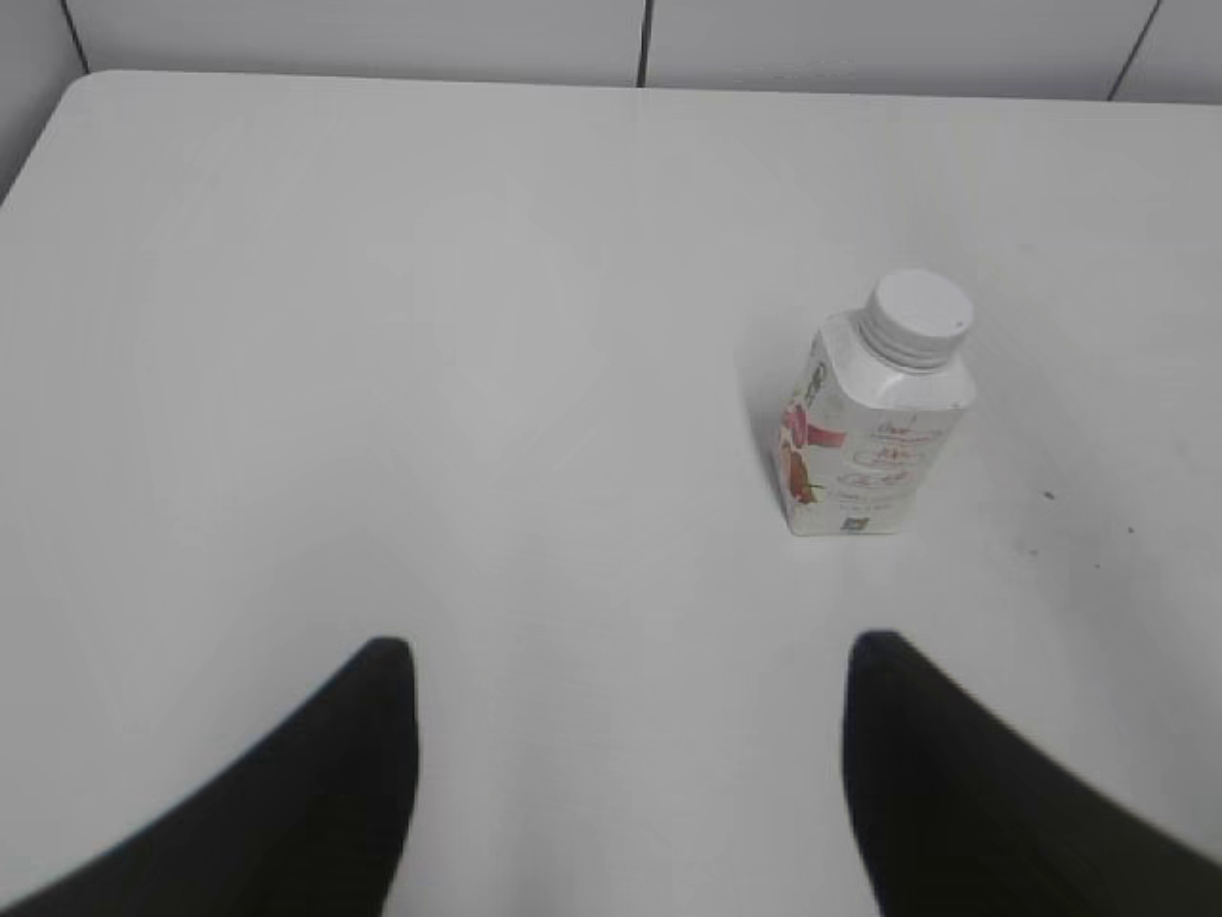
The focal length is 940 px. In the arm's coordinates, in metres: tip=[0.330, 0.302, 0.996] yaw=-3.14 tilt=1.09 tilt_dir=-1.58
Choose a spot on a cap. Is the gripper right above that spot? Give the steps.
Cap: at (915, 316)
Where the gripper would land: below the picture
Offset right in the picture ≈ 0.106 m
Offset up in the picture ≈ 0.198 m
Picture right, in the arm's axes = (cos(yaw), sin(yaw)) = (cos(-3.14), sin(-3.14)) = (-1.000, -0.002)
Picture up, in the arm's axes = (-sin(yaw), cos(yaw)) = (0.002, -1.000)
Move = offset right × picture right + offset up × picture up = 0.106 × (-1.000, -0.002) + 0.198 × (0.002, -1.000) = (-0.106, -0.198) m
Target = tip + move = (0.330, 0.302) + (-0.106, -0.198) = (0.224, 0.104) m
Length of the move = √((-0.106)² + (-0.198)²) = 0.225 m
Lined up (within 0.02 m)? 0.225 ≥ 0.02, so no
